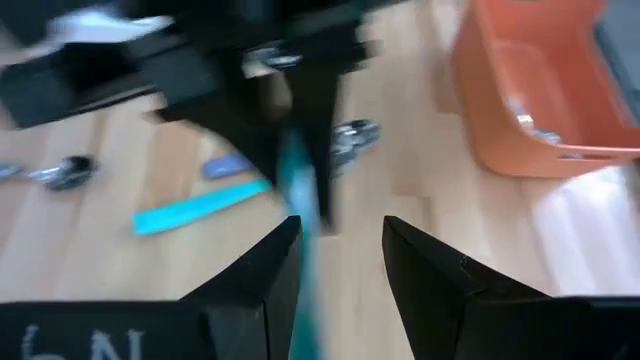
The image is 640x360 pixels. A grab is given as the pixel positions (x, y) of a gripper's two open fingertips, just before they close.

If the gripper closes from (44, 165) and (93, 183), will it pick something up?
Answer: No

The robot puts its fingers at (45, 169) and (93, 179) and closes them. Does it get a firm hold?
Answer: No

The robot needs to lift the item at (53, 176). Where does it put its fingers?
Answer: [[60, 200], [76, 150]]

